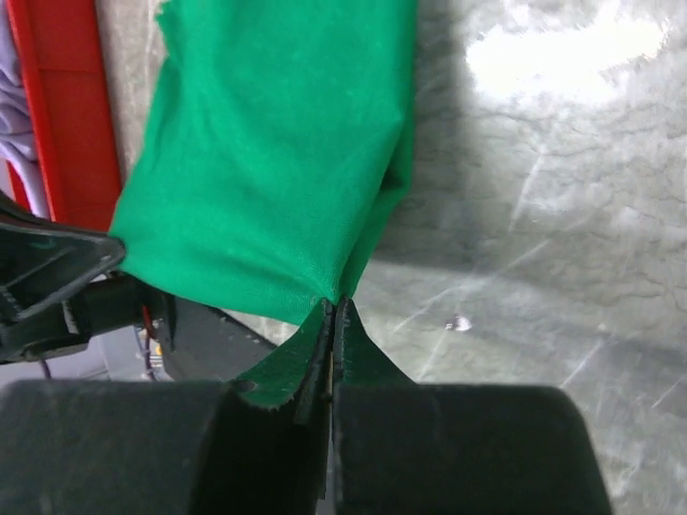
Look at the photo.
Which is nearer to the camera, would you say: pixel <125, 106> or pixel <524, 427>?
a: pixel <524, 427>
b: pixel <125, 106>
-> a
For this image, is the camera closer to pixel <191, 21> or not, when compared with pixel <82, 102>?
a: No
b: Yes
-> b
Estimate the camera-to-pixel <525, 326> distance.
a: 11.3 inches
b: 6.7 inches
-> b
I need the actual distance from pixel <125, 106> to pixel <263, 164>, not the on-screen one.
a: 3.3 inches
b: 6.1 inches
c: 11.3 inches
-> c
